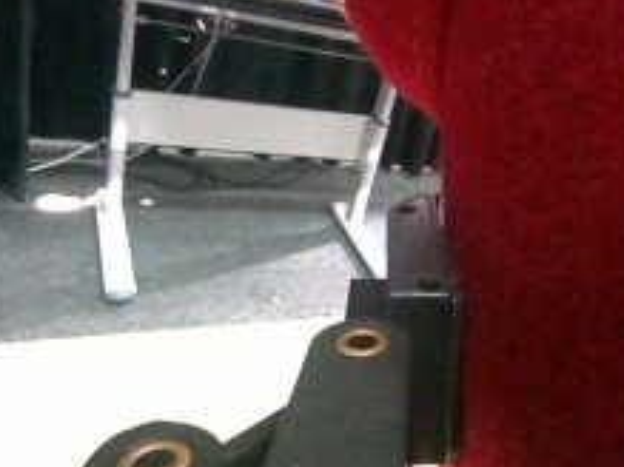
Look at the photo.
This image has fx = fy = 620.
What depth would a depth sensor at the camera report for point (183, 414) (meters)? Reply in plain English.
About 0.48 metres.

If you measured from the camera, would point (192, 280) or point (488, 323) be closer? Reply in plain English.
Point (488, 323), I think.

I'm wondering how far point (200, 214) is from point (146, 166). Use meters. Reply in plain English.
My estimate is 0.33 metres.

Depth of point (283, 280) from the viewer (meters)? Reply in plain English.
I'd estimate 1.72 metres.

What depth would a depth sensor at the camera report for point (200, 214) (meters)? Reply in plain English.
It's about 1.94 metres away.

